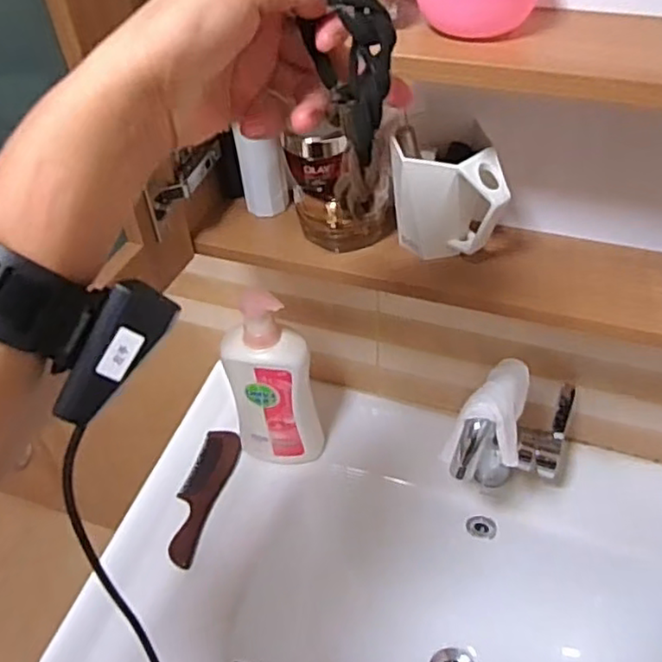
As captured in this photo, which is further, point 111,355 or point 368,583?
point 368,583

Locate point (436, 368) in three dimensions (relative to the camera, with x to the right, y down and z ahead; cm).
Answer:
(13.2, 4.7, 81.9)

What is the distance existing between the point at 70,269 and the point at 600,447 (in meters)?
0.711

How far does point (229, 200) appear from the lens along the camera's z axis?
654 mm

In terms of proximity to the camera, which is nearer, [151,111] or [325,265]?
[151,111]

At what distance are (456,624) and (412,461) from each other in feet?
0.695

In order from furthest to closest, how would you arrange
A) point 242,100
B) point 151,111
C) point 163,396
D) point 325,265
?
1. point 163,396
2. point 325,265
3. point 242,100
4. point 151,111

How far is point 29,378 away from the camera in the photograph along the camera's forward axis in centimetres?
29.7

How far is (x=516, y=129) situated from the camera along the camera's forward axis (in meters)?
0.541

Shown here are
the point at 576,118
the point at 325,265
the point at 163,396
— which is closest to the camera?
the point at 576,118

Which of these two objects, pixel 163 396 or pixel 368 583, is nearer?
pixel 368 583

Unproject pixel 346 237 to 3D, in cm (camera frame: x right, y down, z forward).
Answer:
(1.4, -8.6, 59.5)

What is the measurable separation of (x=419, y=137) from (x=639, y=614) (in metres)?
0.594

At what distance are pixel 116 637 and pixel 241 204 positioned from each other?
0.480 m

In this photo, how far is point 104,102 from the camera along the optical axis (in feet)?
0.853

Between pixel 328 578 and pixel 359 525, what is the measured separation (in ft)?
0.255

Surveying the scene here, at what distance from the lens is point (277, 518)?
0.805 metres

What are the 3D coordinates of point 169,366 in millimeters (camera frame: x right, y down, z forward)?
(-375, 81, 1511)

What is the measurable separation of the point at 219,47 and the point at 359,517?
0.710 meters

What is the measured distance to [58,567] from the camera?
1.604 metres

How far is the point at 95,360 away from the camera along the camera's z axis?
29.4 cm

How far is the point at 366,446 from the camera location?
0.876m

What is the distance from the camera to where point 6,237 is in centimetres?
26.1
